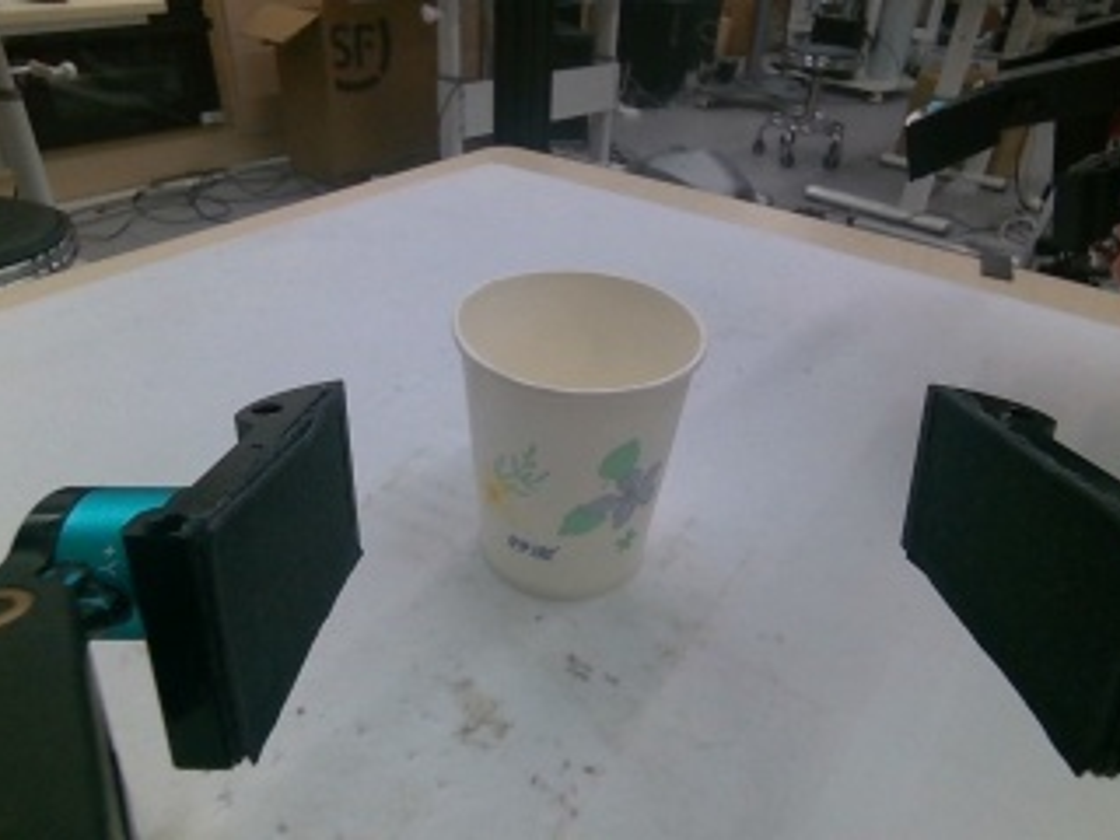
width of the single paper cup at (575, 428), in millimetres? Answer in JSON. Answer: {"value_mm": 57}
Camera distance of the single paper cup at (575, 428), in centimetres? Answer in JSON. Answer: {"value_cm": 19.4}
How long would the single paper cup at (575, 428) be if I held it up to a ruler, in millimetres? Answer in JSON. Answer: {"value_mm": 100}
